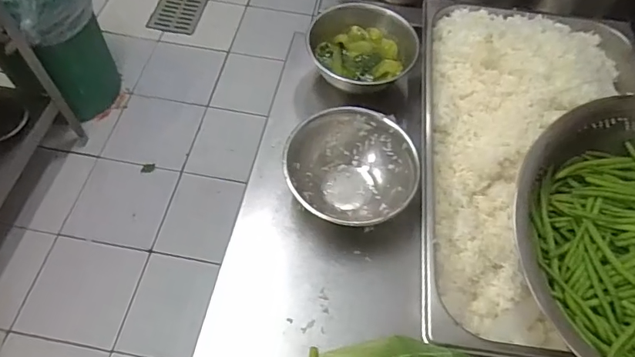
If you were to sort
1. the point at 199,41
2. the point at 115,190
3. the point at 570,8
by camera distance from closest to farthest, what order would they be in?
the point at 570,8, the point at 115,190, the point at 199,41

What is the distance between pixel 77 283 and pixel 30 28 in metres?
0.770

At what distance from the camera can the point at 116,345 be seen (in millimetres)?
1316

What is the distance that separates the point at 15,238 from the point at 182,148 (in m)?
0.603

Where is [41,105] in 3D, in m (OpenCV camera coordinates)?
(-0.862, -0.227, 1.424)

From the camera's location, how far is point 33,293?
139.3 cm

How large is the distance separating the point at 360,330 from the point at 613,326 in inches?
10.22

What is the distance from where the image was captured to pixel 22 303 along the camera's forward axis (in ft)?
4.521

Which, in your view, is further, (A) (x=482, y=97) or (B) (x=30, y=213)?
(B) (x=30, y=213)

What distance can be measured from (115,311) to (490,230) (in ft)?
4.083

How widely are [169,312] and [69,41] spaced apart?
924mm

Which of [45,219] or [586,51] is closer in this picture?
[586,51]

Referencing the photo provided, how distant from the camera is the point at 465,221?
55.8cm

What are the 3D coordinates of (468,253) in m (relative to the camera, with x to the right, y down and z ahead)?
(0.178, 0.088, 0.536)

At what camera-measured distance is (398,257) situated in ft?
1.976

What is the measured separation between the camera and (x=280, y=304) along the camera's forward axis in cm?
55.5

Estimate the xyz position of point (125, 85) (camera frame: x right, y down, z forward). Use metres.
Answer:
(-0.782, -0.379, 1.864)

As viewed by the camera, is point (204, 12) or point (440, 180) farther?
point (204, 12)

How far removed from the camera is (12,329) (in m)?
1.330

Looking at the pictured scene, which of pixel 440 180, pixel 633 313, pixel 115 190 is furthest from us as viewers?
pixel 115 190

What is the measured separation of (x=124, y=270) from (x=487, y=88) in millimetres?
1259

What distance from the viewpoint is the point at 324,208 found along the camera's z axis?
0.630 m

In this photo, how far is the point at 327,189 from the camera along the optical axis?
64.2 centimetres
